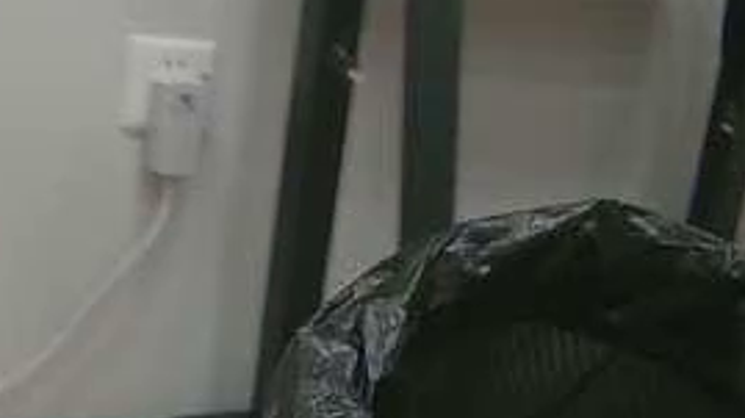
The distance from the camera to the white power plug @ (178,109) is 38.4in.
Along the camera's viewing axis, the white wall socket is 38.6in out.
